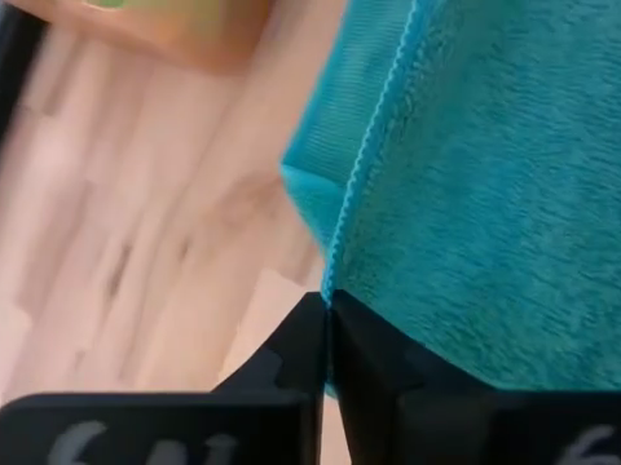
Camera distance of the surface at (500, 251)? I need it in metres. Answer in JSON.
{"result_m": 0.139}
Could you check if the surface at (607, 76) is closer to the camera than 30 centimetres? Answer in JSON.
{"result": true}
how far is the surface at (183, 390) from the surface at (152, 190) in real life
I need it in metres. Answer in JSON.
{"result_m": 0.102}
